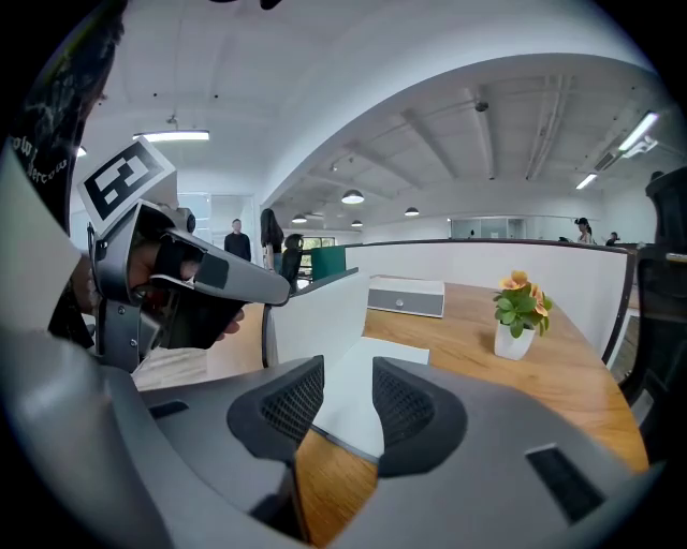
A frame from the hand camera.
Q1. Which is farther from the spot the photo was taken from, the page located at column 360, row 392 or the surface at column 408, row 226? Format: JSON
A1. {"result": "surface at column 408, row 226"}

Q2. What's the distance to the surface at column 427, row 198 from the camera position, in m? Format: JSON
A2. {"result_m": 3.37}

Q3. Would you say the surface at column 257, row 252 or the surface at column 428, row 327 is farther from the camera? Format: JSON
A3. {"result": "surface at column 257, row 252"}

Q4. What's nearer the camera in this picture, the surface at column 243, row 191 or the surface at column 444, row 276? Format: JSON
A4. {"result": "surface at column 444, row 276"}

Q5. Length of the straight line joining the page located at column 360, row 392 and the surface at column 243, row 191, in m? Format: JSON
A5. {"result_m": 3.25}

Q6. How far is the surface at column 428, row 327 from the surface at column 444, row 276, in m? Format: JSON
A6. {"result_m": 0.52}

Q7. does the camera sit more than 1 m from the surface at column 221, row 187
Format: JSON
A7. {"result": true}

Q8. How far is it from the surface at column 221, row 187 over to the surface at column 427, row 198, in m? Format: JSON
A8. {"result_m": 4.17}

